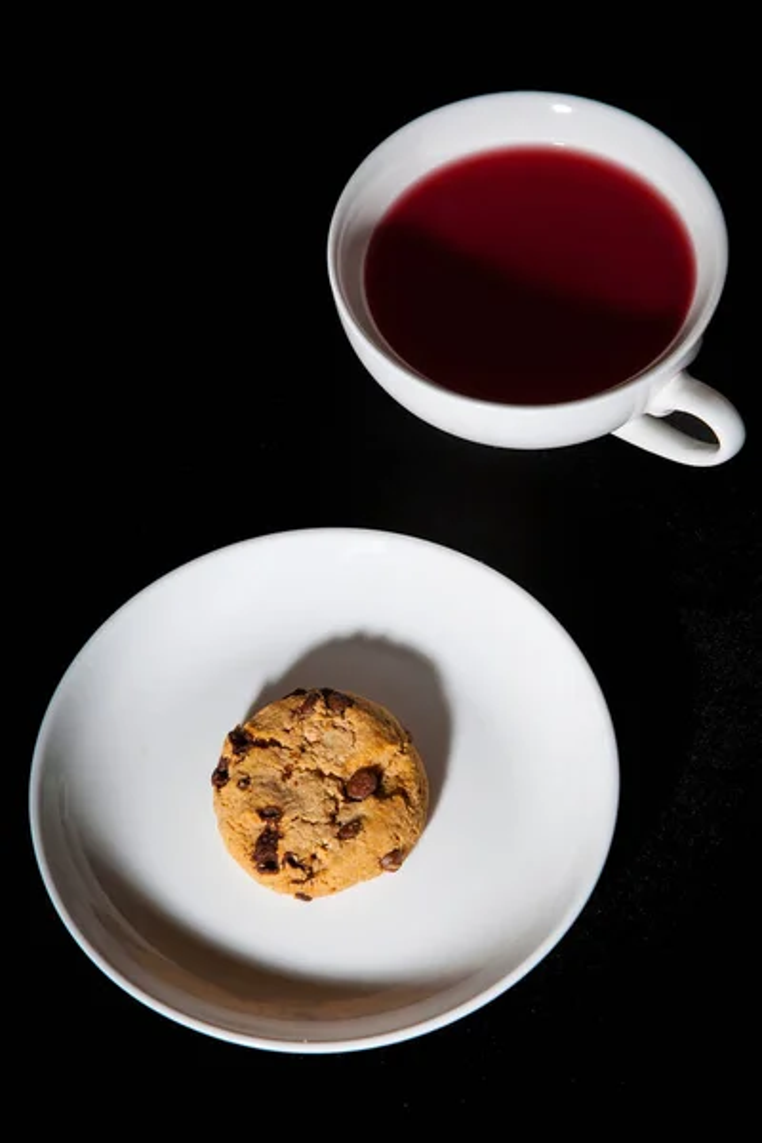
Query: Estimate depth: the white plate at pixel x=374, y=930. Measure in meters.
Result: 0.565 meters
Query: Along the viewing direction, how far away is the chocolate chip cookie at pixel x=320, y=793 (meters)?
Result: 0.565 meters
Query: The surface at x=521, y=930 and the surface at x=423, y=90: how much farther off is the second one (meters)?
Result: 0.105 meters
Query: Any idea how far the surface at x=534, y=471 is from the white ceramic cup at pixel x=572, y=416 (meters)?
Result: 0.078 meters
